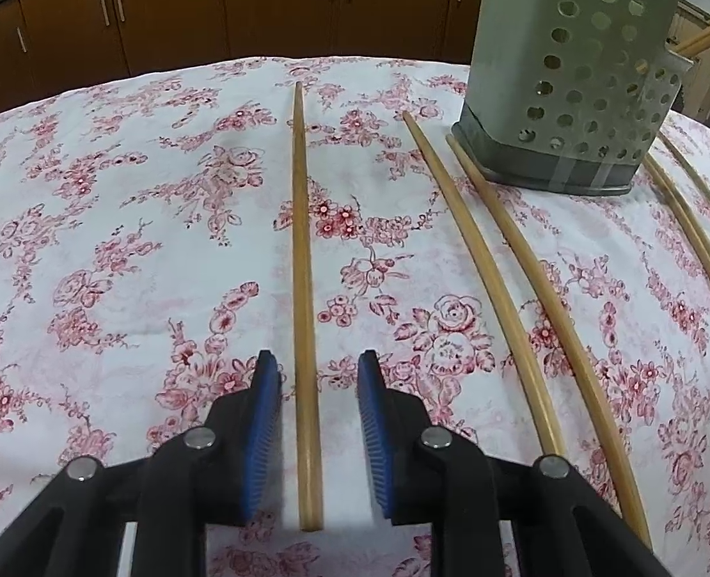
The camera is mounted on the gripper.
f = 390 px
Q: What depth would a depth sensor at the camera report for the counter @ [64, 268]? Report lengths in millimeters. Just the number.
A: 146
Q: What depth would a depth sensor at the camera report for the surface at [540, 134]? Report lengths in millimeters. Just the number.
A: 178
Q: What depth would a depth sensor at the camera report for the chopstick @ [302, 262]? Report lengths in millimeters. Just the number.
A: 159
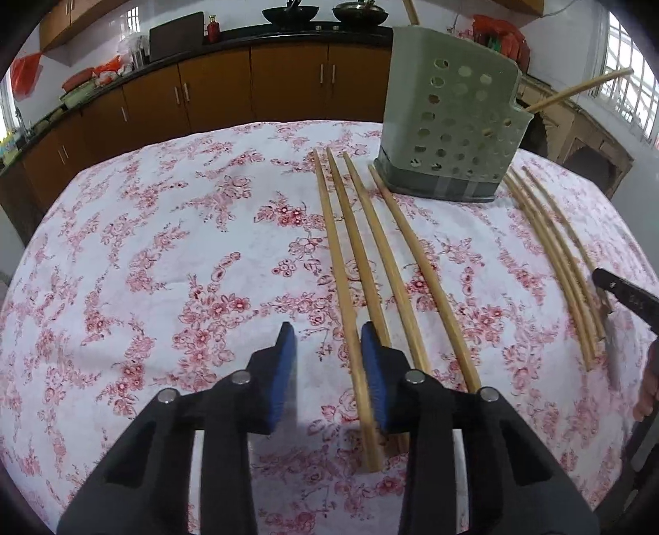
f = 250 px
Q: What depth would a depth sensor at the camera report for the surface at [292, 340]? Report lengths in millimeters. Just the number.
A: 115
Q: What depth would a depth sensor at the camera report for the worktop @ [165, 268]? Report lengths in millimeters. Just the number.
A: 151
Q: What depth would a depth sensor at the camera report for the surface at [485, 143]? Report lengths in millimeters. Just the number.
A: 163
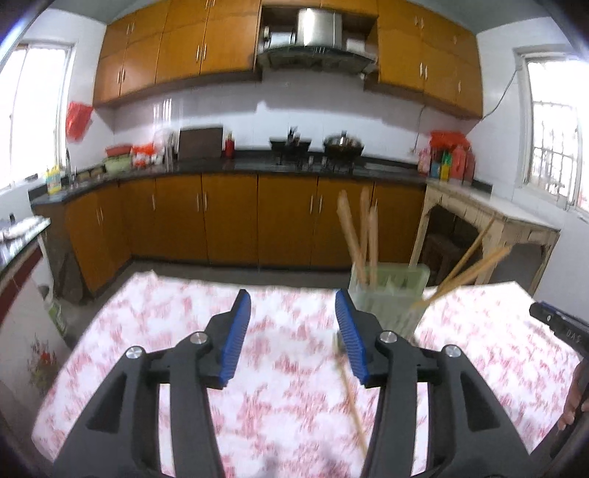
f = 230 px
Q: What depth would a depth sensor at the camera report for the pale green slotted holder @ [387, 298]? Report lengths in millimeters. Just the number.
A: 280
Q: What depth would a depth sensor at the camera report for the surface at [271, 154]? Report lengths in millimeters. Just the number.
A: 1848
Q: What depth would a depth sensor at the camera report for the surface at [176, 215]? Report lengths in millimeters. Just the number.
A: 1470
